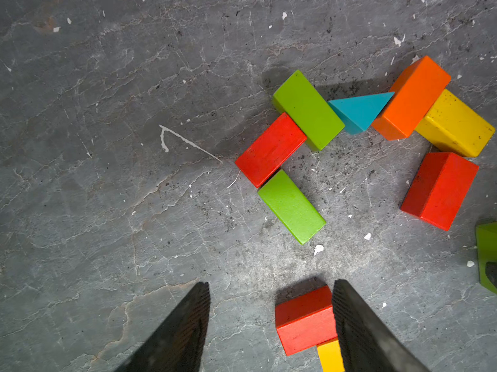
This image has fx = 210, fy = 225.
shift to point the fingers at the orange block near (x=417, y=88) = Right: 123 mm, then up: 73 mm.
L/R of the red block near (x=446, y=173) w.r.t. gripper = Right.
fingertip advance needed to reach the red block near (x=446, y=173) = 100 mm.
